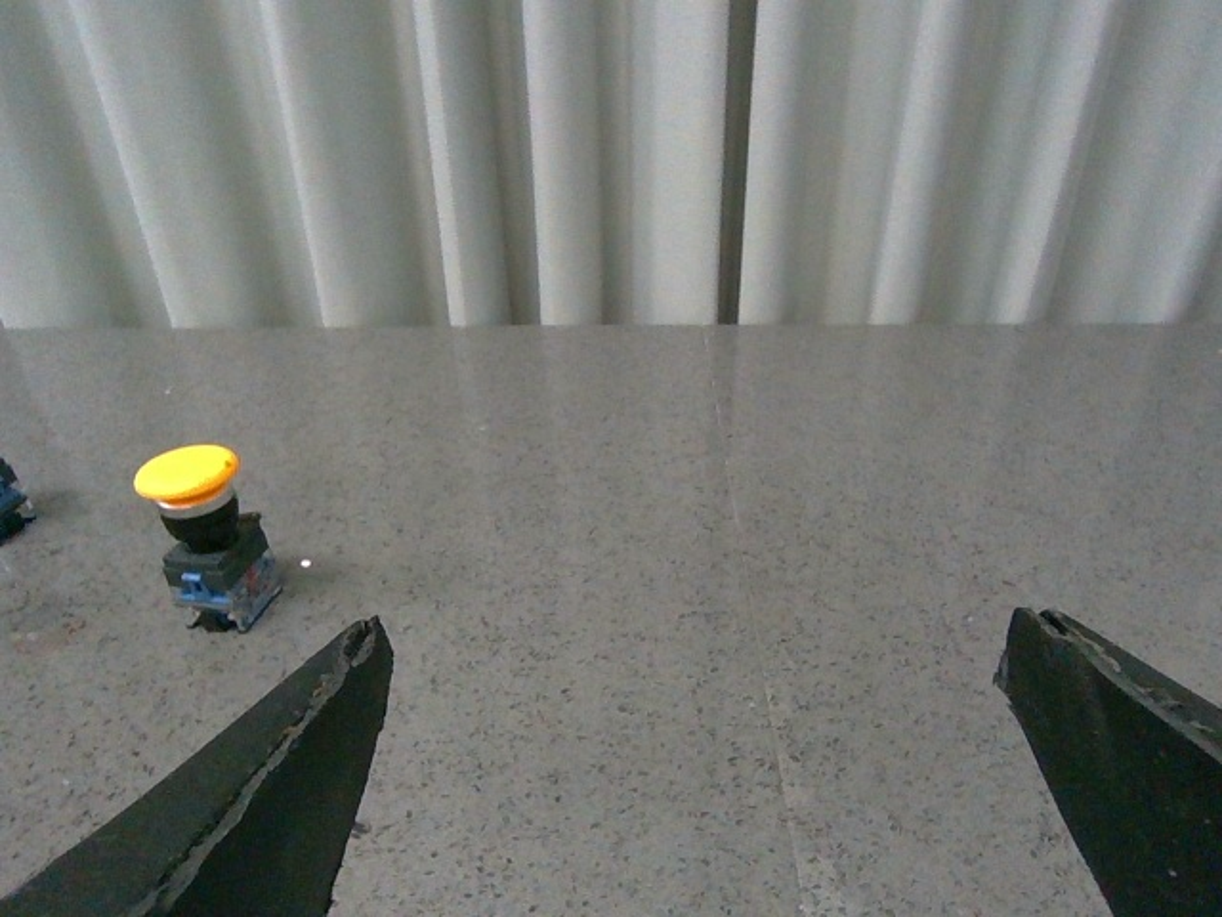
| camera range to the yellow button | 11.8 inches |
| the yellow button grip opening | 1.5 inches |
